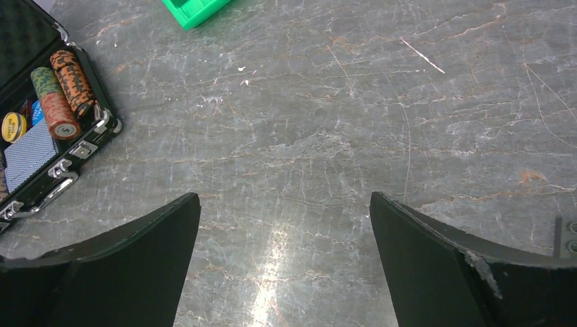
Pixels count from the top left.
From where the picture was taken, the surface at (287, 103) is about 37.0 cm away.
distance from the surface at (332, 126) to the surface at (100, 19) is roughly 50.3 cm
The surface at (332, 126) is at a depth of 34.3 cm.
The camera's distance to the surface at (210, 33) comes out to 44.7 cm.
The surface at (522, 69) lies at roughly 29.9 cm from the camera.
The range from the camera to the surface at (306, 163) is 33.9 cm.
